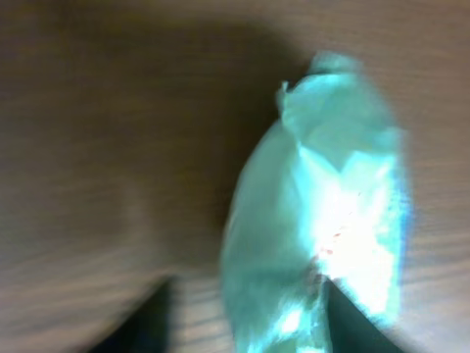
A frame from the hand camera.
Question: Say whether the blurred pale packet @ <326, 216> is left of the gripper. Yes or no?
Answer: No

